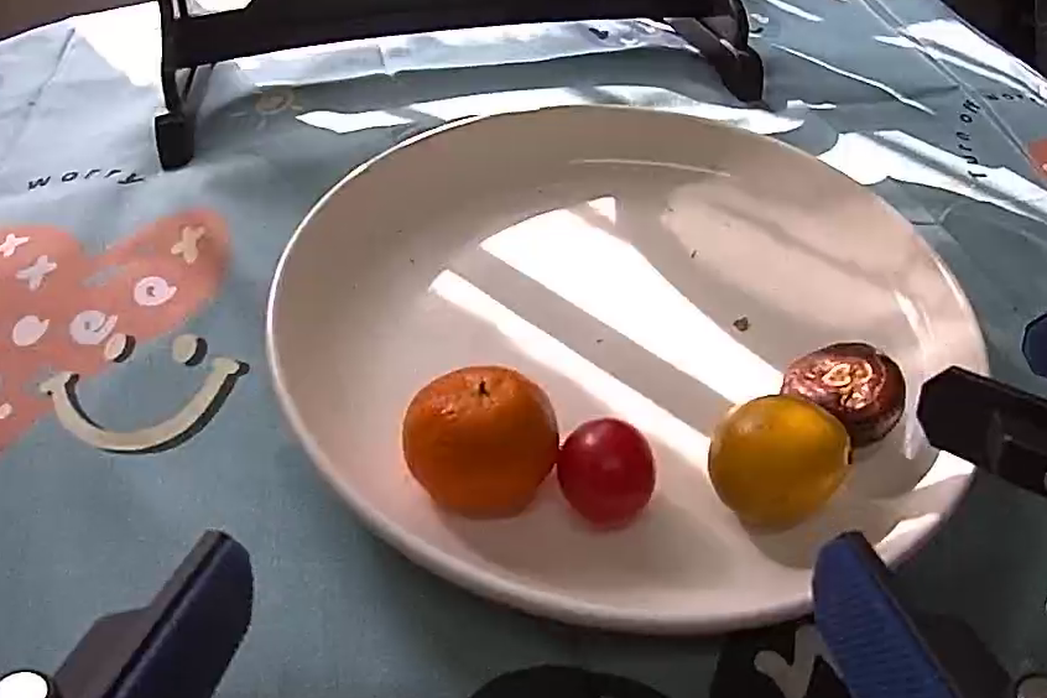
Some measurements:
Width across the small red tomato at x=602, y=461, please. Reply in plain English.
3.0 cm wide.

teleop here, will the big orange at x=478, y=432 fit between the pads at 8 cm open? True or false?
true

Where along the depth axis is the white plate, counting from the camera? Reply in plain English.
Approximately 31.2 cm.

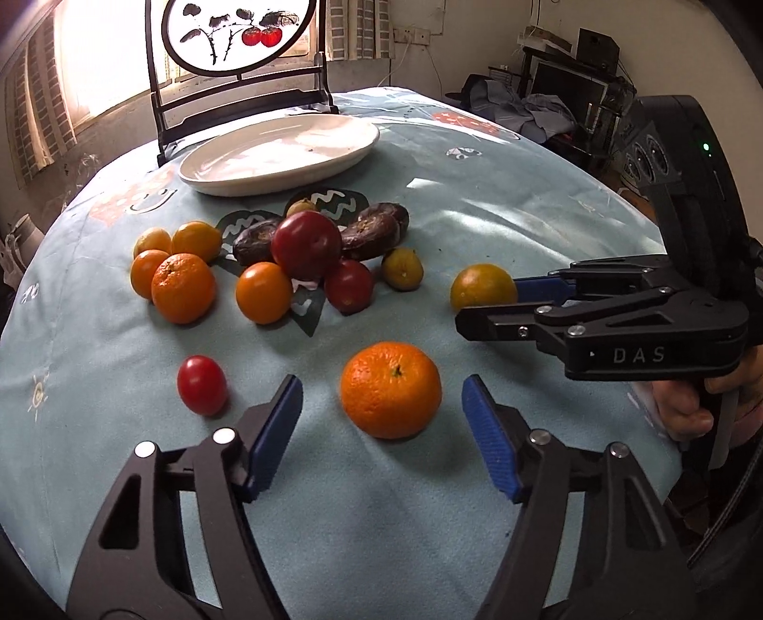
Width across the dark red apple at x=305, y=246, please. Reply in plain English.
3.7 cm wide.

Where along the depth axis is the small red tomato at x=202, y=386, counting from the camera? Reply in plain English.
Approximately 11.6 cm.

